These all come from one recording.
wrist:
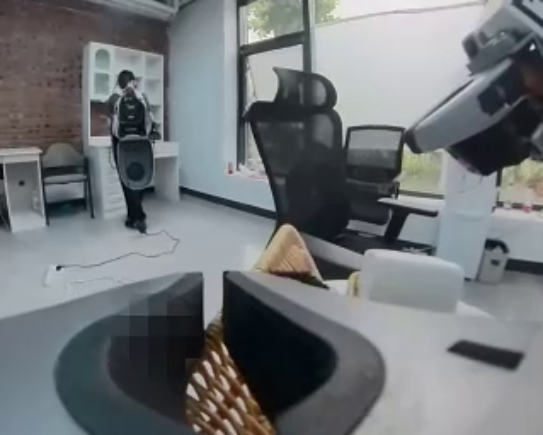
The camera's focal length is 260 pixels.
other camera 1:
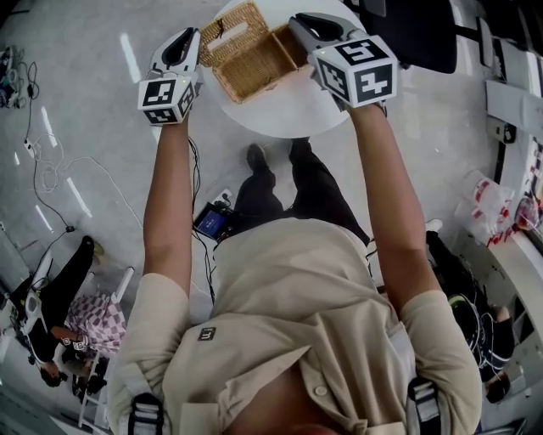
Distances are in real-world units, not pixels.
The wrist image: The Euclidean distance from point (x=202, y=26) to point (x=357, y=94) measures 2.02 m.
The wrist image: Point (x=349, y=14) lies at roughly 1.97 m from the camera.
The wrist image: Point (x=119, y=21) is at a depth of 2.15 m.
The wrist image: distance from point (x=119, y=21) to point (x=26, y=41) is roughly 1.21 m
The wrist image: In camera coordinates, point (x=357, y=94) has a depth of 2.22 m.
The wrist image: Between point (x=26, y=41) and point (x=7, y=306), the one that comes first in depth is point (x=7, y=306).
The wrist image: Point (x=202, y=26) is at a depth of 2.44 m.
